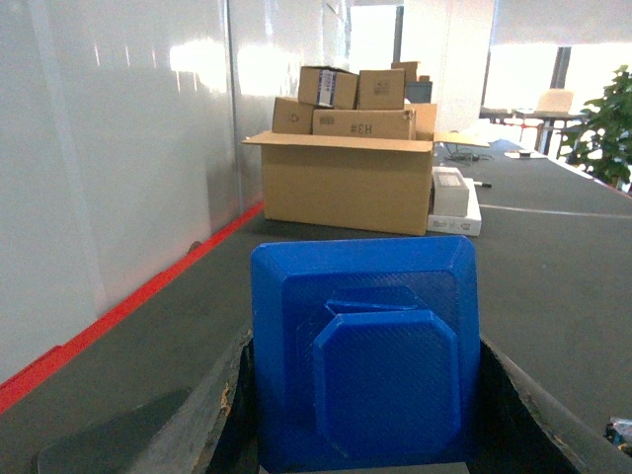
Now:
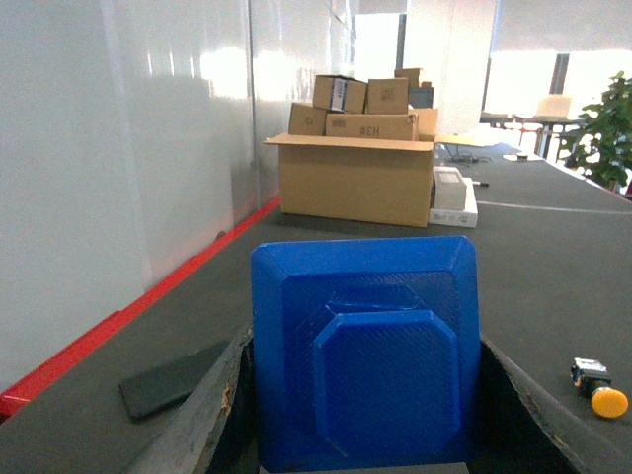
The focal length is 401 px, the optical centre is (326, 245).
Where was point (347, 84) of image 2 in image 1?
[335, 76]
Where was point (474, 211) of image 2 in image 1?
[477, 218]
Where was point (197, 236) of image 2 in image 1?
[165, 249]
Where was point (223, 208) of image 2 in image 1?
[198, 216]
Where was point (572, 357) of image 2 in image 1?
[604, 411]
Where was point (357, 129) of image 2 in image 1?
[348, 127]
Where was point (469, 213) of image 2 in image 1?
[472, 220]
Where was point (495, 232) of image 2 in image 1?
[500, 241]
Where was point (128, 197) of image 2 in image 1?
[73, 210]
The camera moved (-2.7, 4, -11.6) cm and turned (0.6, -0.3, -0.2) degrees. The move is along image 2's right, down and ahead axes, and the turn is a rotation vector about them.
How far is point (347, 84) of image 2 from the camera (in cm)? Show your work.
In image 1: (335, 76)
Lens distortion: small
With the camera's turn undone = (335, 76) rotated by (-0.6, 0.3, 0.2) degrees = (338, 81)
Parallax in x = 338 - 347 = -9 px, too small to triangulate
Depth ≈ 118.8 cm
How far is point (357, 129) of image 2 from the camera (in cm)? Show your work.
In image 1: (348, 127)
Lens distortion: small
With the camera's turn undone = (348, 127) rotated by (-0.6, 0.3, 0.2) degrees = (350, 132)
Parallax in x = 350 - 357 = -7 px, too small to triangulate
Depth ≈ 118.4 cm
